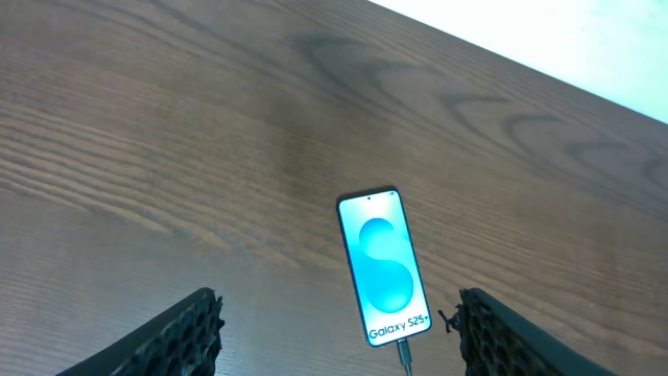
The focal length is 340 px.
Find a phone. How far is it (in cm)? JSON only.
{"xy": [390, 294], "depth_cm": 36.0}
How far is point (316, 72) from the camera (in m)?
0.40
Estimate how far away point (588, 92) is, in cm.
50.2
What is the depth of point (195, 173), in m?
0.35
